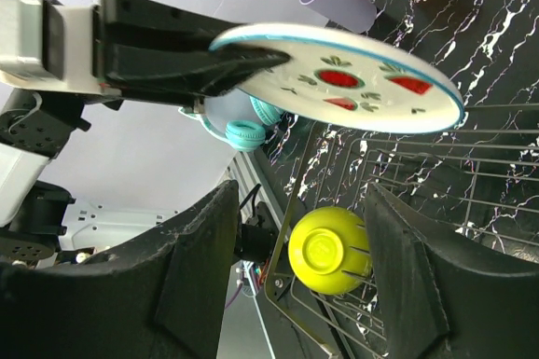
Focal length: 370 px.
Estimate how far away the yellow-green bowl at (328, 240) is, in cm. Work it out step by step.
Actual span ~ 10.3 cm
Edges: (320, 208), (337, 294)
Apparent span = sqrt((337 - 320)**2 + (294 - 208)**2) = 88 px
Depth = focal length * actual span / apparent span = 370 * 10.3 / 88 = 43.3 cm
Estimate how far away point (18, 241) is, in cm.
45.2
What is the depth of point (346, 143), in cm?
61.5
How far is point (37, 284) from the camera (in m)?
0.04
